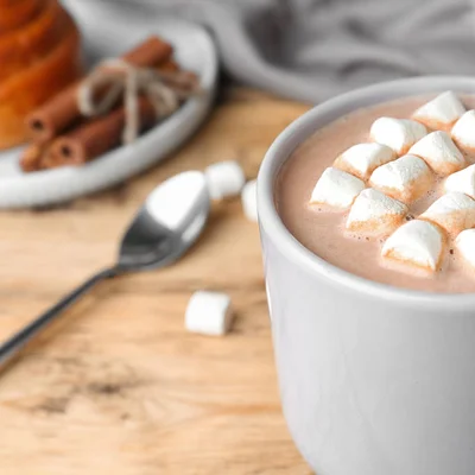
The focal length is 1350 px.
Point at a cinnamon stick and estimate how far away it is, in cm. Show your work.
Location: (68, 97)
Edge pixels: (29, 132), (166, 42)
Size in the image = √((166 − 29)² + (132 − 42)²) = 164 px
Real size ≈ 5.3 cm
Distance from the camera = focal length × real size ÷ size in the image = 1350 × 5.3 ÷ 164 = 43.6 cm
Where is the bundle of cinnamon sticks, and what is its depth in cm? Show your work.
Location: (94, 131)
Edge pixels: (20, 165), (172, 59)
Size in the image = √((172 − 20)² + (165 − 59)²) = 185 px
Real size ≈ 6.0 cm
Distance from the camera = focal length × real size ÷ size in the image = 1350 × 6.0 ÷ 185 = 43.8 cm
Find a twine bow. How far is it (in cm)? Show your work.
Location: (131, 92)
Edge pixels: (77, 94), (201, 89)
Size in the image = √((201 − 77)² + (94 − 89)²) = 124 px
Real size ≈ 4.1 cm
Distance from the camera = focal length × real size ÷ size in the image = 1350 × 4.1 ÷ 124 = 44.6 cm
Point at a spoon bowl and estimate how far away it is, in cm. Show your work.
Location: (166, 223)
Edge pixels: (126, 271), (203, 176)
Size in the image = √((203 − 126)² + (271 − 176)²) = 122 px
Real size ≈ 3.7 cm
Distance from the camera = focal length × real size ÷ size in the image = 1350 × 3.7 ÷ 122 = 40.9 cm
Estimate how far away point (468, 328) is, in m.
0.289
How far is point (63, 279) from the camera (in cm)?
40.0
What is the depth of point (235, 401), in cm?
36.1
